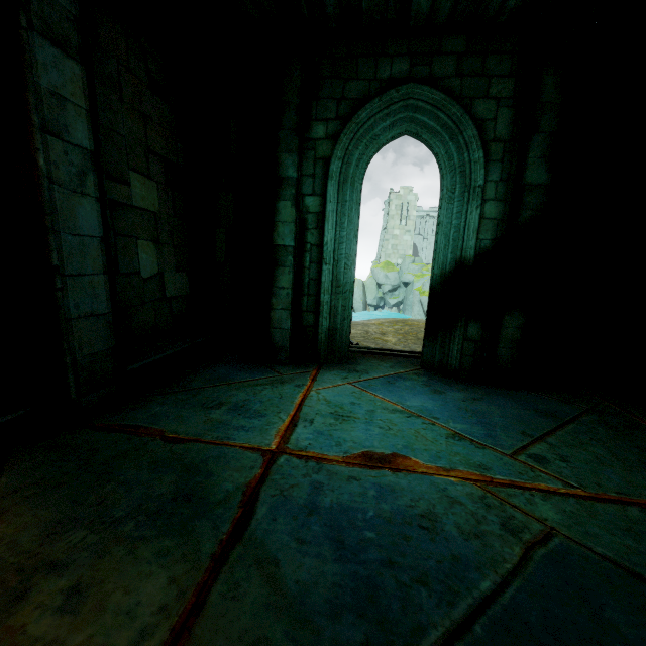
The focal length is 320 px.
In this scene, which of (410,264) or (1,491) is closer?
(1,491)

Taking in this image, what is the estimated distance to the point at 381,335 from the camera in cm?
1341

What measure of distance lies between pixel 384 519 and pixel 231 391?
2.60m

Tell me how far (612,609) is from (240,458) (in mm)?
2464

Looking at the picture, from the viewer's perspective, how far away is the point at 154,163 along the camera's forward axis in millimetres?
5152

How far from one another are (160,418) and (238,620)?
2288 mm

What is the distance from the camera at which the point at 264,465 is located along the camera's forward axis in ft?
8.76

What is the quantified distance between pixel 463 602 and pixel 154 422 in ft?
9.63

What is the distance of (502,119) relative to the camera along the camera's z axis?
465 centimetres

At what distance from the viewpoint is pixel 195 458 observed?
271 cm

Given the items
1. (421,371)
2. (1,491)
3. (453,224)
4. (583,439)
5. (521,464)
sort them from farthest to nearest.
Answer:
1. (421,371)
2. (453,224)
3. (583,439)
4. (521,464)
5. (1,491)

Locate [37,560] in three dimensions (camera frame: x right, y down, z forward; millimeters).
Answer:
(-1530, 1276, 1733)

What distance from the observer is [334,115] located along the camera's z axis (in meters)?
4.94

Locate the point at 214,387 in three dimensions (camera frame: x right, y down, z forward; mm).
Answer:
(-1436, 848, 4273)

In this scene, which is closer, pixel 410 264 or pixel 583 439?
pixel 583 439

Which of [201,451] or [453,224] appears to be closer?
[201,451]

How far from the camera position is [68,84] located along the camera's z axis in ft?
10.2

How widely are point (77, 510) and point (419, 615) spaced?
7.00 ft

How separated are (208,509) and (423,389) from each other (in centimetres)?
338

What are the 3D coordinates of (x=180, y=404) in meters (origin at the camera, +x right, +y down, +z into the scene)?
(-1.64, 0.93, 3.71)

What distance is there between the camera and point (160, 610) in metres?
1.53

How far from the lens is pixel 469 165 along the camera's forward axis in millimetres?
4805

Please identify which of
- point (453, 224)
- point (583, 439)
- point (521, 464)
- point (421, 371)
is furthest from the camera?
point (421, 371)
